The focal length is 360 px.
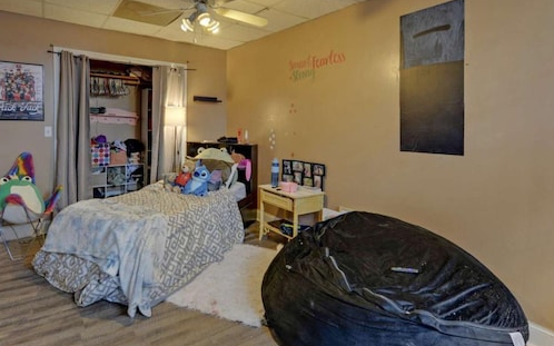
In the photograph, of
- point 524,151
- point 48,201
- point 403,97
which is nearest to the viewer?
point 524,151

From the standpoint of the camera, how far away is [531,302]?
2453 millimetres

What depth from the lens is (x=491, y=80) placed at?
103 inches

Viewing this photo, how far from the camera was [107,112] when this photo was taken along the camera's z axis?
16.1ft

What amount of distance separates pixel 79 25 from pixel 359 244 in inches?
158

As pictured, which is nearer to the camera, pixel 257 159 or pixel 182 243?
pixel 182 243

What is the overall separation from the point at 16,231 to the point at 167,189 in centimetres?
186

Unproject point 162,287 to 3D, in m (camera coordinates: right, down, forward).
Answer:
(-0.86, 0.86, 2.62)

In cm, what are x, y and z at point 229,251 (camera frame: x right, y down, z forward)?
(-49, 81, 366)

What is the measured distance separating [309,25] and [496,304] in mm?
3240

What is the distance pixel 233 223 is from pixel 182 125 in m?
1.93

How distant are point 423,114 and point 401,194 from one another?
686mm

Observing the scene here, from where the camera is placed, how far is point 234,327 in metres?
2.35

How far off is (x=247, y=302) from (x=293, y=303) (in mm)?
776

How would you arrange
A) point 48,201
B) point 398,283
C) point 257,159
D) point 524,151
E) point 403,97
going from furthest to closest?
point 257,159 > point 48,201 > point 403,97 > point 524,151 > point 398,283

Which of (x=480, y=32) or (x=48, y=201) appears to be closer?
(x=480, y=32)

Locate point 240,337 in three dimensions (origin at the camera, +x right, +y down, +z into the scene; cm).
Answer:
(-23, 105, 225)

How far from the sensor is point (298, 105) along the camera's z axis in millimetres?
4224

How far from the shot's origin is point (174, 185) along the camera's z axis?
151 inches

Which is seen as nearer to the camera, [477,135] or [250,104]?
[477,135]

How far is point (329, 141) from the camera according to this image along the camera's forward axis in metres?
3.86

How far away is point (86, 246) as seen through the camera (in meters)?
2.56

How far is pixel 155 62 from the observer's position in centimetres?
473
